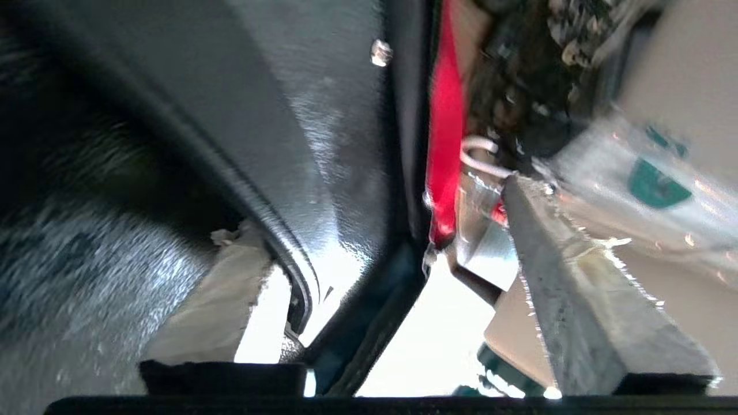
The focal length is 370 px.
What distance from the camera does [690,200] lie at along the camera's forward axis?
0.44 m

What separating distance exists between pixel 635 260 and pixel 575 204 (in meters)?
0.13

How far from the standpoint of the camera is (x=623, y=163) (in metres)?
0.48

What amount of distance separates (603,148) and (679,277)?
0.25m

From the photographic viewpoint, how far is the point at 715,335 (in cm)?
52.5

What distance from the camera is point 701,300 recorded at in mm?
538

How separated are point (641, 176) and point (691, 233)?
93 mm

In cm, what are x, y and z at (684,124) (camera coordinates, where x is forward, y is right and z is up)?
(45.0, 38.2, 10.2)

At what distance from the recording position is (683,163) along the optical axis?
0.45 m

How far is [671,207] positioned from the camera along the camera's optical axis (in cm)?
45.5

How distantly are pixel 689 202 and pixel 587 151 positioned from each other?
0.13m

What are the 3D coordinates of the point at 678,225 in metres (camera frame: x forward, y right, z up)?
(0.463, 0.386, -0.021)

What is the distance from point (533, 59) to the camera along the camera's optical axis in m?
0.51

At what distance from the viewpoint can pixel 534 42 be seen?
48.6 cm
